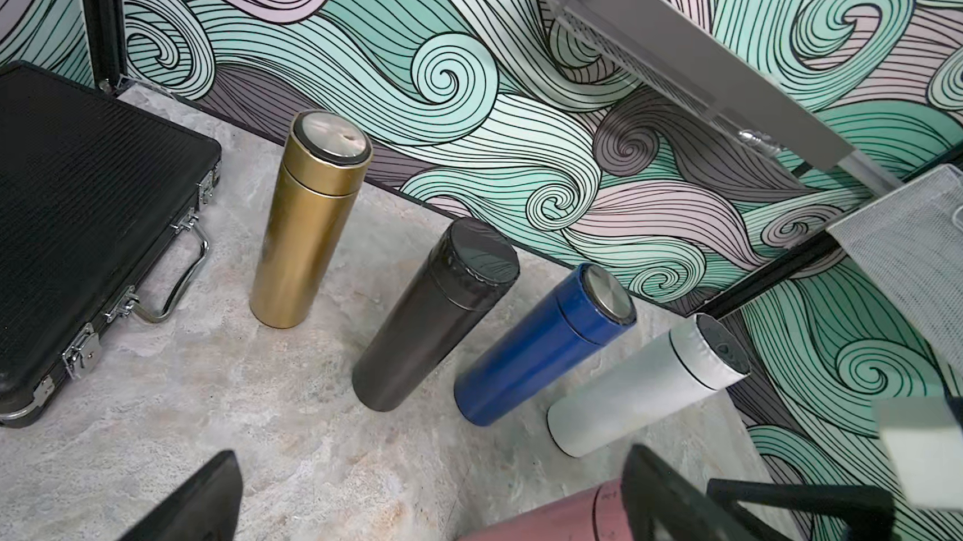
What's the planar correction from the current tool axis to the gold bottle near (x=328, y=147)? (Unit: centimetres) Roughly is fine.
8 centimetres left, then 2 centimetres up
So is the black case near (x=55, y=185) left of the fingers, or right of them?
left
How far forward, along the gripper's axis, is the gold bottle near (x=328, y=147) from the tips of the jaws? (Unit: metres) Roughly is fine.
0.21 metres
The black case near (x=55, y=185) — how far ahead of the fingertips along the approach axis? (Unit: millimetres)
254 millimetres
